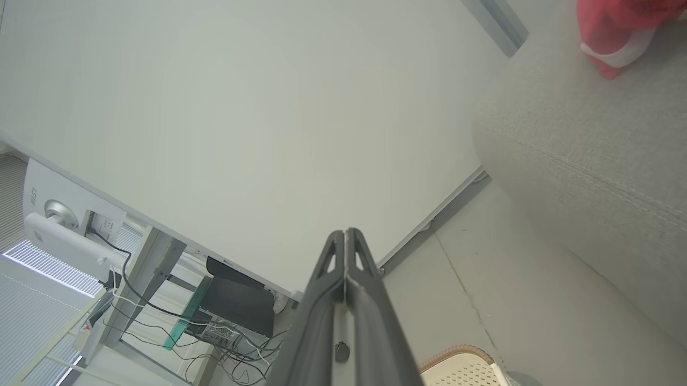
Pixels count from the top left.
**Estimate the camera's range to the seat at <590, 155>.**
The camera is 21.8 cm from the seat at <590, 155>.

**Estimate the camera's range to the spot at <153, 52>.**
The camera is 57.9 cm from the spot at <153, 52>.

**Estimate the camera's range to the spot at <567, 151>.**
The camera is 24.2 cm from the spot at <567, 151>.

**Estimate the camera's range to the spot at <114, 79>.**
The camera is 59.7 cm from the spot at <114, 79>.

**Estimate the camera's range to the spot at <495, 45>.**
The camera is 61.2 cm from the spot at <495, 45>.

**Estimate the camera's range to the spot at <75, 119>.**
The camera is 62.9 cm from the spot at <75, 119>.

